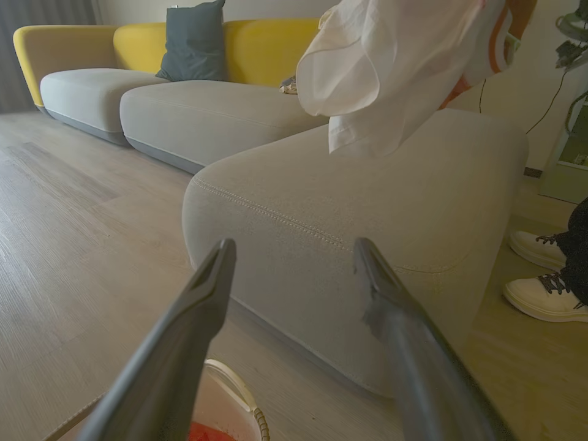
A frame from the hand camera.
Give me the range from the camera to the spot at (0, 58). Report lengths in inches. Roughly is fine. 93 inches.
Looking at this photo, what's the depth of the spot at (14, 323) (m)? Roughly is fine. 0.68 meters.
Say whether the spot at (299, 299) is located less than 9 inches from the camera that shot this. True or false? False.
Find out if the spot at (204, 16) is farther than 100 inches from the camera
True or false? False.
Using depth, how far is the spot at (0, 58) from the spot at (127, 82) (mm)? 1852 millimeters.
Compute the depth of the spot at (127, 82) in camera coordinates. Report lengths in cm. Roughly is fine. 154 centimeters.
